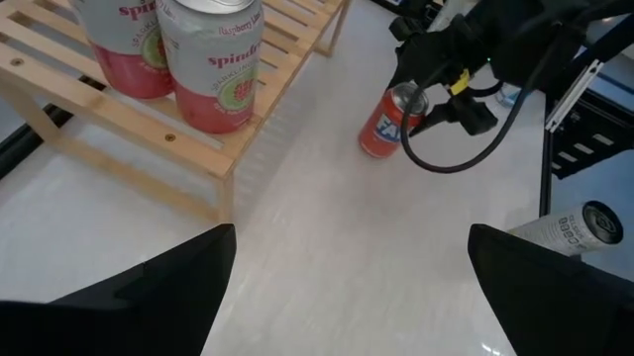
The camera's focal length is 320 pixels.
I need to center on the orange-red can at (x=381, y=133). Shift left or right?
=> right
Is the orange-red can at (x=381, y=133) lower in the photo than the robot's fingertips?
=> no
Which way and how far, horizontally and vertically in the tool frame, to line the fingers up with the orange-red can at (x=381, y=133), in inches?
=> 3.1 right, then 1.5 down
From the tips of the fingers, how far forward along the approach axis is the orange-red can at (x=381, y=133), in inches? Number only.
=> 14.4
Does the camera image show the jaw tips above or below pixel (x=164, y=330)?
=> above
